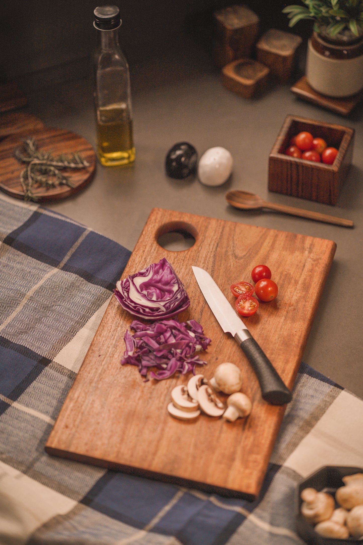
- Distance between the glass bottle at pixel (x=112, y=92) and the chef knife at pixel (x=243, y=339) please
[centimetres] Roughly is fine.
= 45
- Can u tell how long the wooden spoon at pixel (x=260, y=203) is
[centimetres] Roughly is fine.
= 19
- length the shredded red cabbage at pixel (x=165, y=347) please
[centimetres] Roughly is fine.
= 10
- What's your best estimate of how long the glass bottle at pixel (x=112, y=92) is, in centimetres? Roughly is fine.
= 24
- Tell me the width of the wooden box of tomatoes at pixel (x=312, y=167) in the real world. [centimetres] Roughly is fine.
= 13
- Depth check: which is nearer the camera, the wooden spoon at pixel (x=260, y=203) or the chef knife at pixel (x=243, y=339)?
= chef knife
